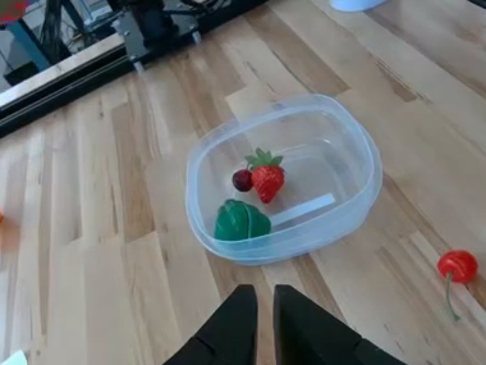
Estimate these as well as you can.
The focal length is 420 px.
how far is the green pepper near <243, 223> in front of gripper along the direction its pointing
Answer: Approx. 24.1 centimeters.
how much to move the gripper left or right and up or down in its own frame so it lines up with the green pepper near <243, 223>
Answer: Left 0.2 centimeters and down 5.7 centimeters.
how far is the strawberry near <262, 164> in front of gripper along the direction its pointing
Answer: Approx. 31.4 centimeters.
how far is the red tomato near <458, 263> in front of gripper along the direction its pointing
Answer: Approx. 17.1 centimeters.
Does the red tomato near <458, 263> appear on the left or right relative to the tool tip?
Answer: Right.
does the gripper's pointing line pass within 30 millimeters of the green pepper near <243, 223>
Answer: Nope.
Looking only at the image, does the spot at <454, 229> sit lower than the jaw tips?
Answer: Nope.
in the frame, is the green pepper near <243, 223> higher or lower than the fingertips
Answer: Higher.
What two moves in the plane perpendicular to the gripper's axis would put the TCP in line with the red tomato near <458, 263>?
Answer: Right 14.9 centimeters and down 6.3 centimeters.
